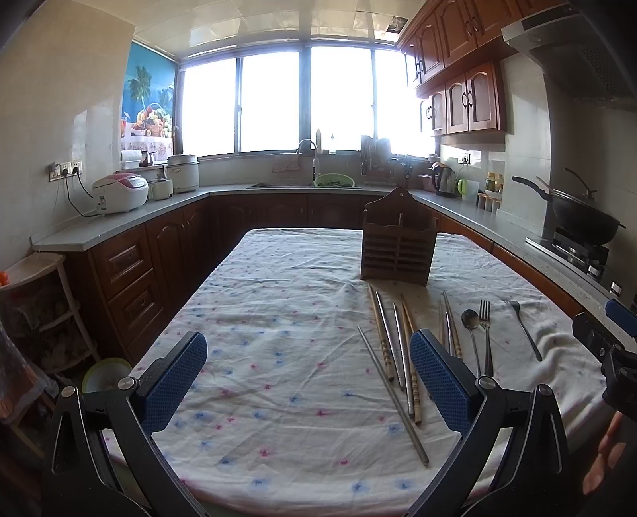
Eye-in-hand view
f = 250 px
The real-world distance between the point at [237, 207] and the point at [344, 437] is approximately 164.0 centimeters.
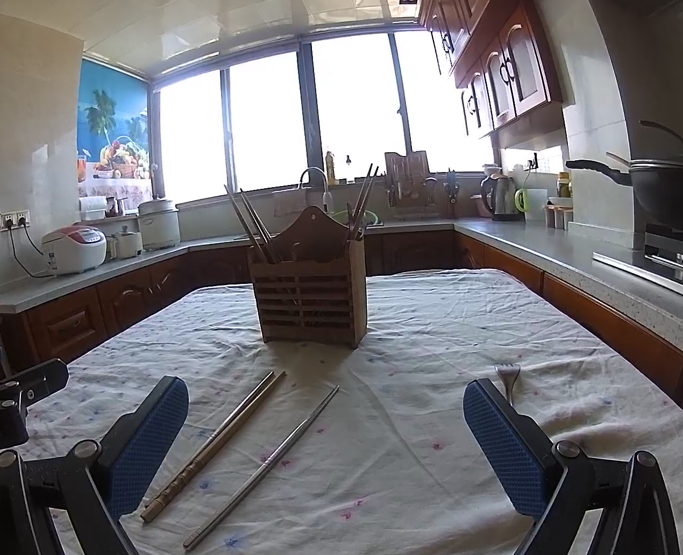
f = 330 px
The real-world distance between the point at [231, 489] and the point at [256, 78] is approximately 268.0 centimeters.
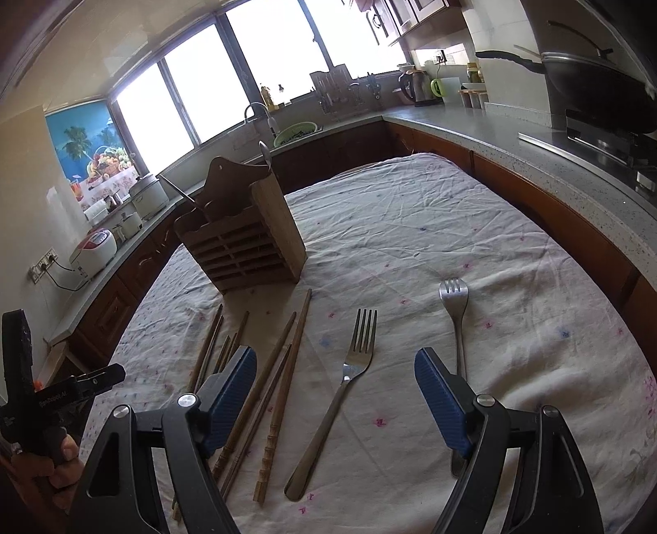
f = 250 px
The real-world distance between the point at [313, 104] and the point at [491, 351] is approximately 192.1 centimeters.
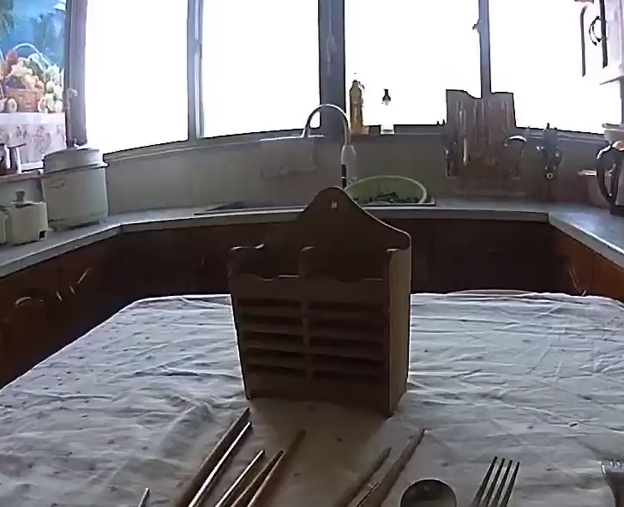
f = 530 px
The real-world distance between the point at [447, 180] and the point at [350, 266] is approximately 165.6 centimeters.
